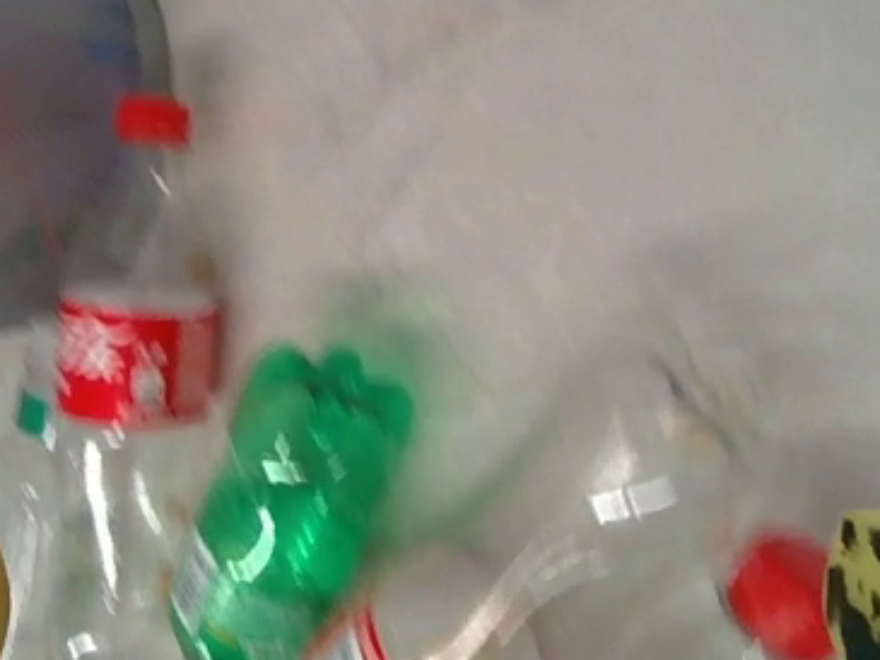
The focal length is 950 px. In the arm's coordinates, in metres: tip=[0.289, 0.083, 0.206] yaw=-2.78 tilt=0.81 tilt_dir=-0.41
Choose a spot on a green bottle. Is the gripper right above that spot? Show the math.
Green bottle: at (292, 504)
Where the gripper would land: (858, 374)
Gap right in the image ~ -0.163 m
Gap up in the image ~ -0.045 m
Image right, in the arm's axes = (cos(yaw), sin(yaw)) = (cos(-2.78), sin(-2.78)) = (-0.935, -0.354)
Image up, in the arm's axes = (-sin(yaw), cos(yaw)) = (0.354, -0.935)
Move = gap right * image right + gap up * image up = -0.163 * (-0.935, -0.354) + (-0.045) * (0.354, -0.935) = (0.136, 0.100) m
New position = tip + move = (0.289, 0.083) + (0.136, 0.100) = (0.425, 0.183) m
Length of the move = sqrt(0.136**2 + 0.100**2) = 0.169 m
Lined up (within 0.02 m)? 0.169 >= 0.02, so no
